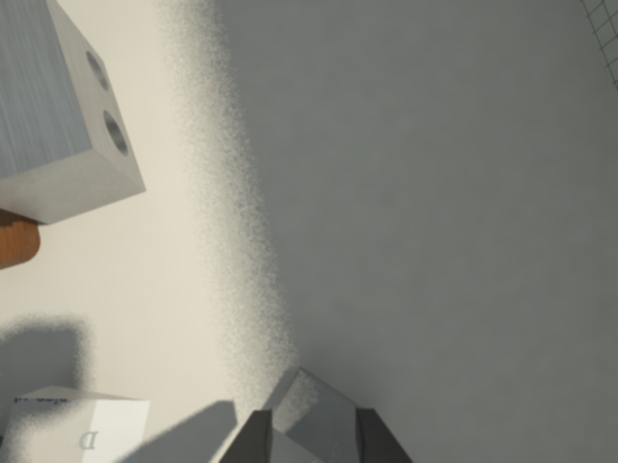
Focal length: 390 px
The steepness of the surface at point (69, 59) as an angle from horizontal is 90 degrees.
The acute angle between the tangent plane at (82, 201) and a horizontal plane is 90 degrees.
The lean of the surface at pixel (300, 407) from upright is 90 degrees.
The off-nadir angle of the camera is 11 degrees.
